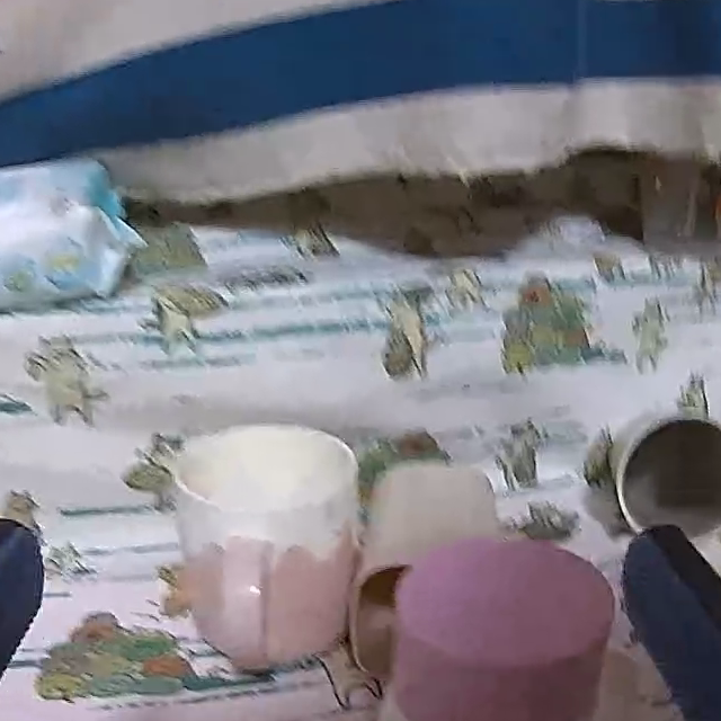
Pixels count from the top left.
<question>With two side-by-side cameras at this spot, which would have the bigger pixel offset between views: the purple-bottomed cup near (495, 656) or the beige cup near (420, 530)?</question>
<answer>The purple-bottomed cup</answer>
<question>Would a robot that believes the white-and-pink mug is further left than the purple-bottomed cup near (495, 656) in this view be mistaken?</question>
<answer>No</answer>
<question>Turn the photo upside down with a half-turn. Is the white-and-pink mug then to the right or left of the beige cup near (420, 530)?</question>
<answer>Right</answer>
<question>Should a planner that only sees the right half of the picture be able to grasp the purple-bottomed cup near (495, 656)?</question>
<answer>Yes</answer>
